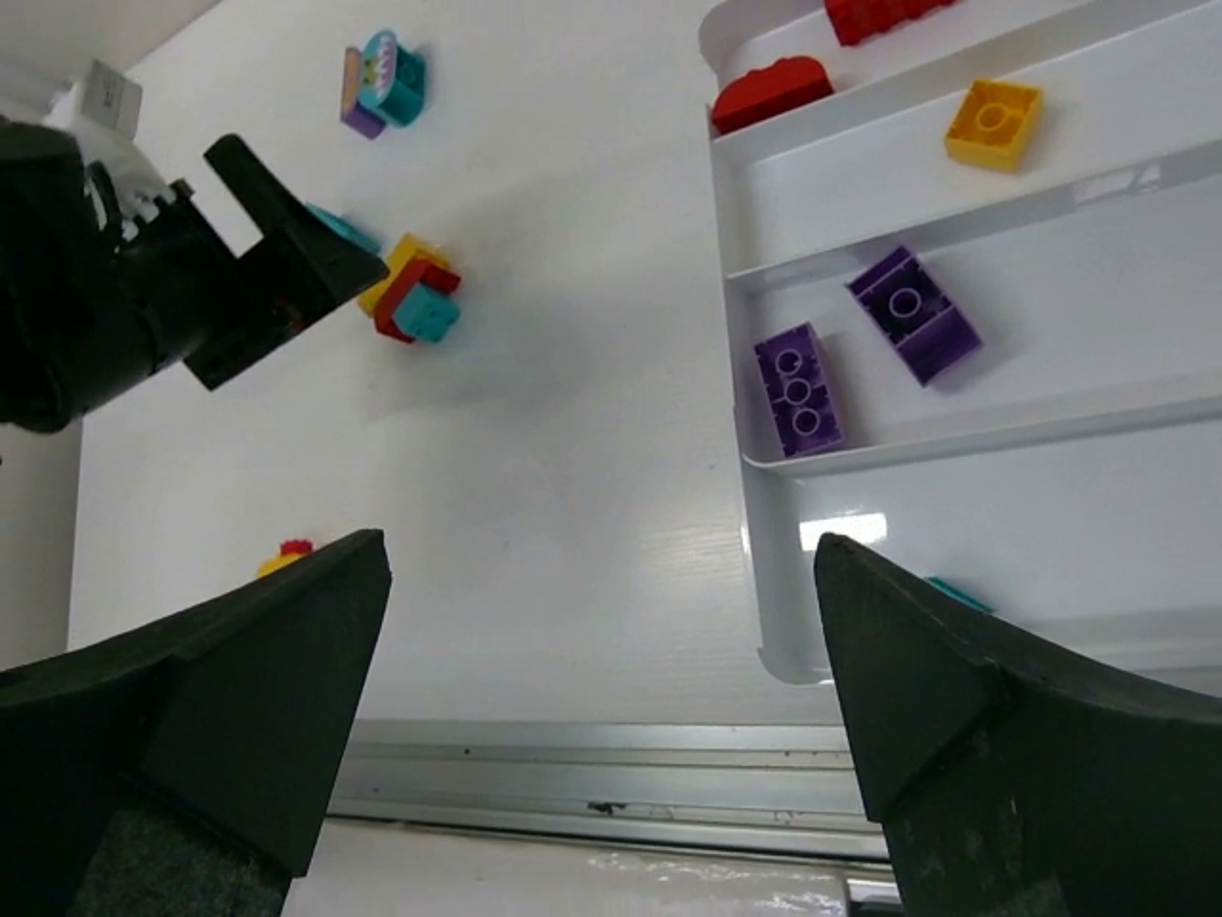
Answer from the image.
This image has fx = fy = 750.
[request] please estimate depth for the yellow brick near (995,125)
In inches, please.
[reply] 13.8 in.
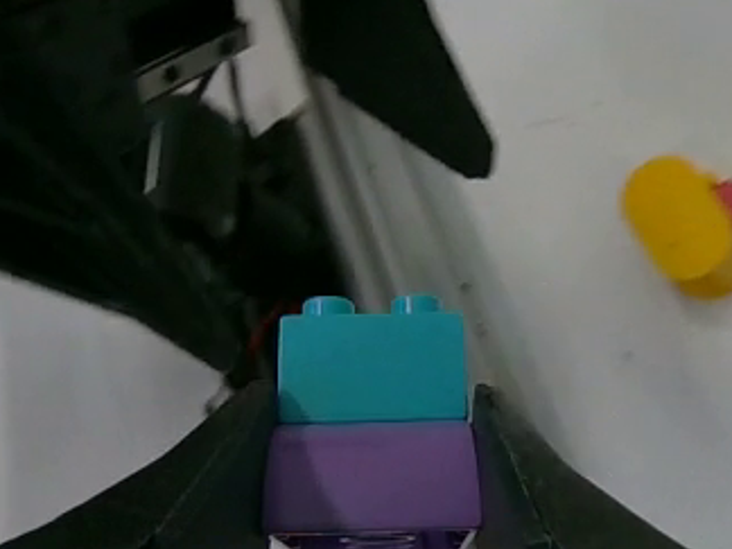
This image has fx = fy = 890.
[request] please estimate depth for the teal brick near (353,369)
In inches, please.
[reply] 5.7 in.
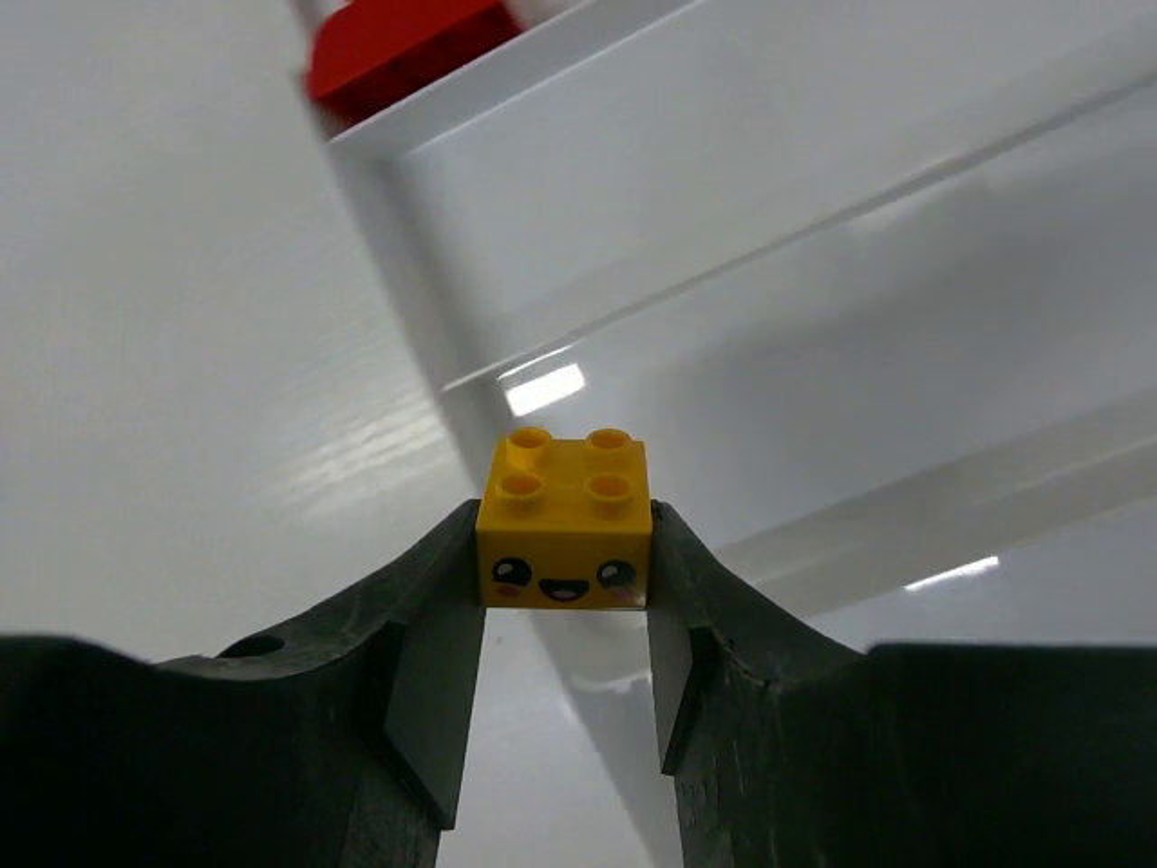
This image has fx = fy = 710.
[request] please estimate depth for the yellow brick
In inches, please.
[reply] 5.0 in.
